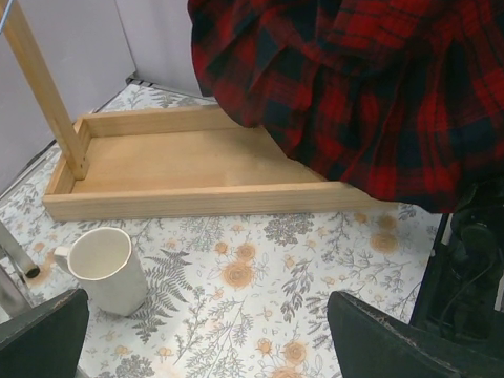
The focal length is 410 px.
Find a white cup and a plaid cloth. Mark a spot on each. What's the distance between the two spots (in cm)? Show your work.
White cup: pixel (101, 259), depth ~ 53.9 cm
Plaid cloth: pixel (406, 97), depth ~ 46.9 cm
Gap across the image ~ 41.4 cm
Depth gap = 53.9 - 46.9 = 7.0 cm
Straight-line distance = sqrt(gap across the image**2 + depth gap**2) = sqrt(41.4**2 + 7.0**2) = 42.0 cm
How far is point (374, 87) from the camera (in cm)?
49.7
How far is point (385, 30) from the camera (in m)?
0.401
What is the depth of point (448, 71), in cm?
42.9
